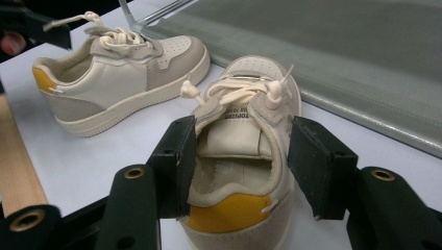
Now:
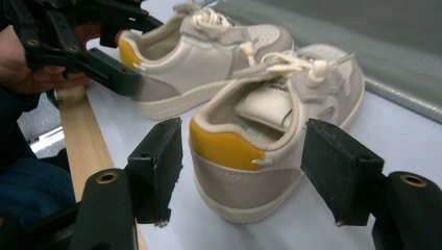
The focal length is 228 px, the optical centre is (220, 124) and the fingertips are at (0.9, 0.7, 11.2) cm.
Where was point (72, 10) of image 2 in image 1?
out of view
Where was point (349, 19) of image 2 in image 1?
[283, 29]
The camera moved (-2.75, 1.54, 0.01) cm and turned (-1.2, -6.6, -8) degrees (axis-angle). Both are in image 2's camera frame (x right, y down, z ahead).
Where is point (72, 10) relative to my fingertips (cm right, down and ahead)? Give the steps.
Match in image 1: out of view, so can't triangulate
Estimated depth ≈ 20.1 cm
Right of the camera ≈ -13.2 cm
Down from the camera ≈ -10.2 cm
Offset = (right, down, depth) - fingertips = (-13.2, -10.2, 20.1) - (0.9, 0.7, 11.2) = (-14.1, -10.9, 8.9) cm
Would the fingertips close on that exact spot? no
